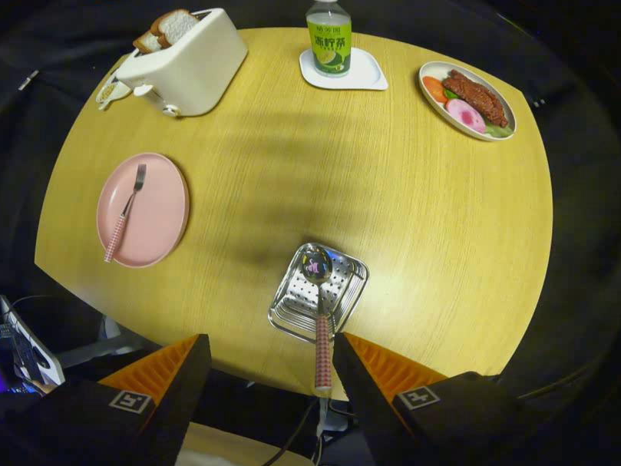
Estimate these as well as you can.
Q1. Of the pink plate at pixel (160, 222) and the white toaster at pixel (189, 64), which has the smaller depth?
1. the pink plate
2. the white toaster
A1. 2

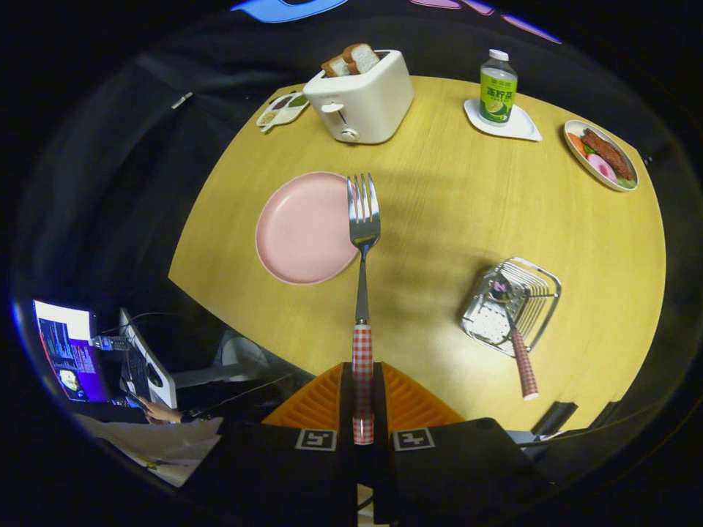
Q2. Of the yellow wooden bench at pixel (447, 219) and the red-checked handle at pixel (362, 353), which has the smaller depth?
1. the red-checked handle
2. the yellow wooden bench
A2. 1

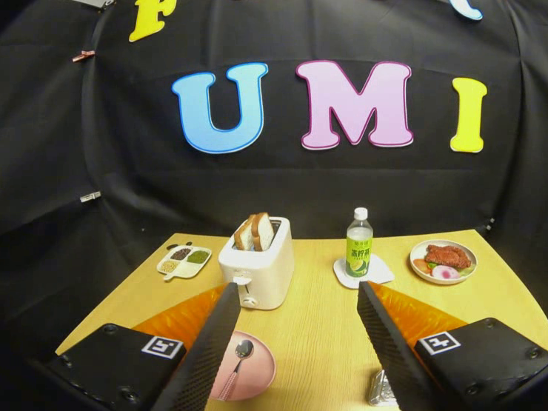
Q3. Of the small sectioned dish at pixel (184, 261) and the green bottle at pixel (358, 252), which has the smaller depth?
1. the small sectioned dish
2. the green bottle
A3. 2

